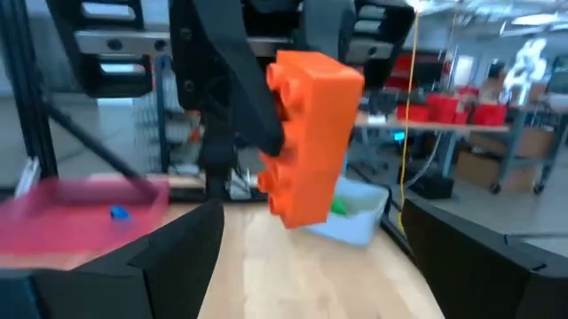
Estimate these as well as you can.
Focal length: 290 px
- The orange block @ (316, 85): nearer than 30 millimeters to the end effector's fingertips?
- No
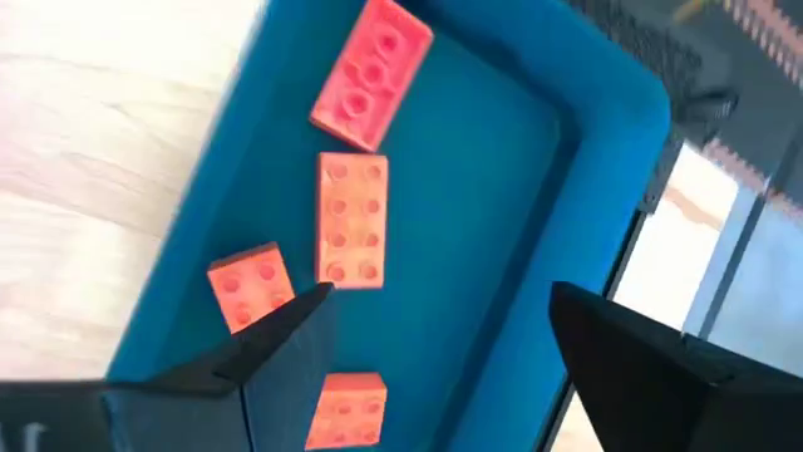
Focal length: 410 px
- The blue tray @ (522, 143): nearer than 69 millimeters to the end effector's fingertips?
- No
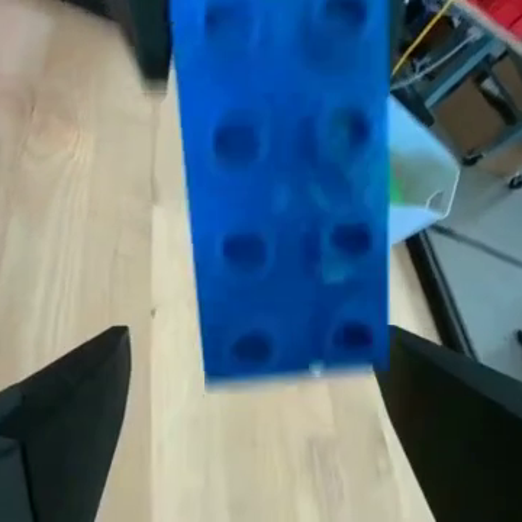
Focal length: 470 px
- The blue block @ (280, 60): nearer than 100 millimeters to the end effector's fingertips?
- Yes
